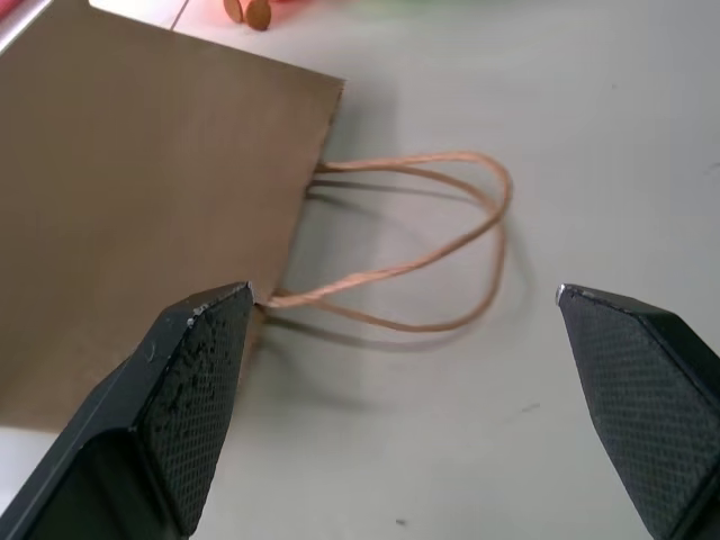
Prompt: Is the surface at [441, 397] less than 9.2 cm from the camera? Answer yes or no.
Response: No

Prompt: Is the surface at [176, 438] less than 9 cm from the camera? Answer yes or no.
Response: Yes

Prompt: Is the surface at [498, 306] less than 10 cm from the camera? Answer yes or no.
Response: No

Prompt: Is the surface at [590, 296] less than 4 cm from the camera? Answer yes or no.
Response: No

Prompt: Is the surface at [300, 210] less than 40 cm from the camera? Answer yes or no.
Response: Yes

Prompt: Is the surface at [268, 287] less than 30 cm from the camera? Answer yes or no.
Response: Yes

